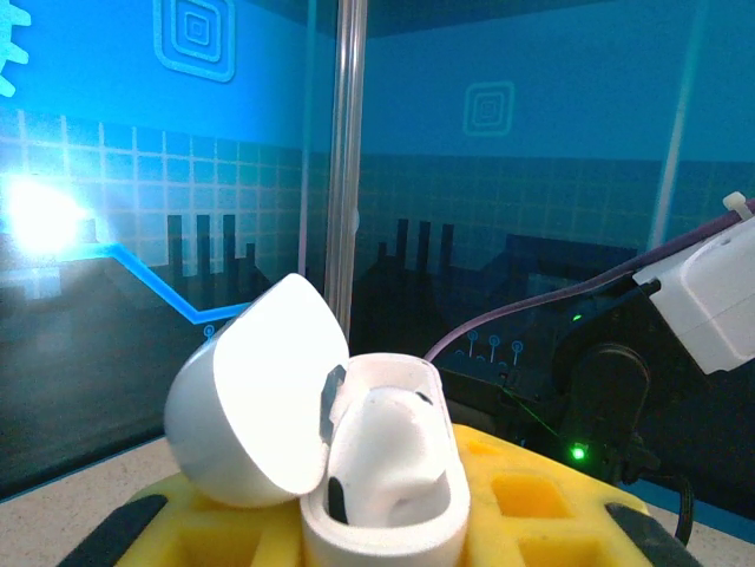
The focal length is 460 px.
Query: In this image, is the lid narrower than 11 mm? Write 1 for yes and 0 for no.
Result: 0
